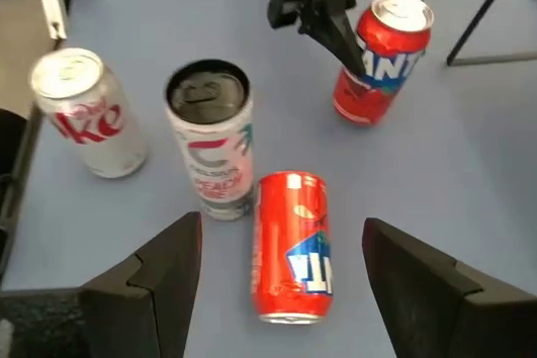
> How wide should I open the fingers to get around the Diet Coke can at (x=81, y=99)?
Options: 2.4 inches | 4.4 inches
2.4 inches
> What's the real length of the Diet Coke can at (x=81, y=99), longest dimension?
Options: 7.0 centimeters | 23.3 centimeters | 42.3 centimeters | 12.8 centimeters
12.8 centimeters
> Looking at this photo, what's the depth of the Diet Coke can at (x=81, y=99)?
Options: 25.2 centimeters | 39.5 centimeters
25.2 centimeters
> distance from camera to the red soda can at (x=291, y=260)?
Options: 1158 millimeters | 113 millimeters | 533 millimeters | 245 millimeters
245 millimeters
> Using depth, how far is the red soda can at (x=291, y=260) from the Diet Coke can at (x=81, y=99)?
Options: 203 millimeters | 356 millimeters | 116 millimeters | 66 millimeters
203 millimeters
